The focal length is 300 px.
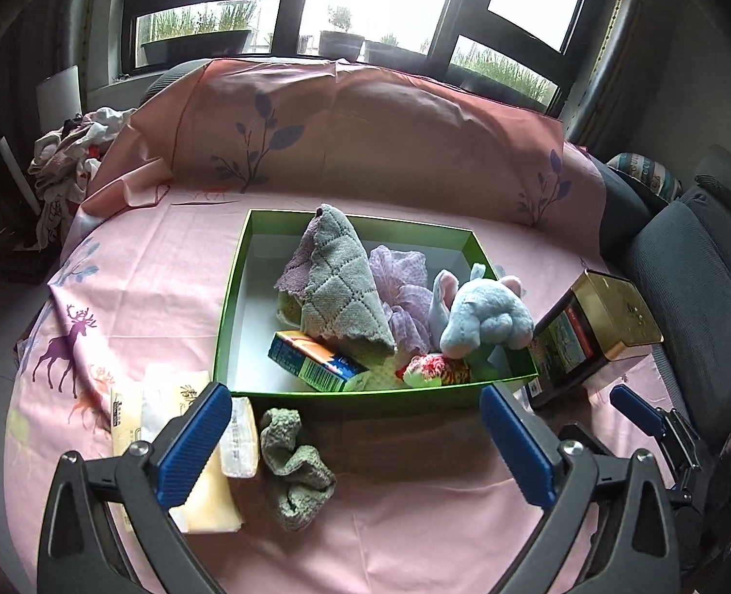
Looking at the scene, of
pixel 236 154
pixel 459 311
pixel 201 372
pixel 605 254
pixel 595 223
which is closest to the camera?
pixel 201 372

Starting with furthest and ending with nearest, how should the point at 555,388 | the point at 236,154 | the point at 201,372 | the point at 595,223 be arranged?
1. the point at 595,223
2. the point at 236,154
3. the point at 555,388
4. the point at 201,372

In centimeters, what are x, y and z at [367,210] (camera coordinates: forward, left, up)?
(46.8, -0.4, 14.1)

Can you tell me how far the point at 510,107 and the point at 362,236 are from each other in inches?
19.00

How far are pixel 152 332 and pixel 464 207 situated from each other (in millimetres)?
555

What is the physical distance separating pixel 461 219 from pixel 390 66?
927mm

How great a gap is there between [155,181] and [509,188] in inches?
26.56

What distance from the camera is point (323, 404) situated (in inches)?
8.08

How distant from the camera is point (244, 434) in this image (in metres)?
0.161

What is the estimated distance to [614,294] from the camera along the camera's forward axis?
0.230 meters

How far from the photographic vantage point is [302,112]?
42.3cm

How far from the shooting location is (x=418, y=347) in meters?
0.256

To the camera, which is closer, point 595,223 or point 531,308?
point 531,308

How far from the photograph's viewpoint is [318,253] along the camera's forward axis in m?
0.272

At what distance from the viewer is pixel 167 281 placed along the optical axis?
0.957 ft

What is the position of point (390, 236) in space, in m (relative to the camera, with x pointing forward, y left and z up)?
(0.352, -0.030, 0.072)

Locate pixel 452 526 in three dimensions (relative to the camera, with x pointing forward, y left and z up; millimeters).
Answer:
(196, -78, -201)

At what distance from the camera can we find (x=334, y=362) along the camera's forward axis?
0.223 meters

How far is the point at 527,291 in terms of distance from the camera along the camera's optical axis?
423 mm

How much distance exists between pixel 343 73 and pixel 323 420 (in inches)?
20.86

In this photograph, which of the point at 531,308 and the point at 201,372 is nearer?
the point at 201,372

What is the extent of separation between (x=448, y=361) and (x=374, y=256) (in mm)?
121

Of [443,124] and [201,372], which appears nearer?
[201,372]
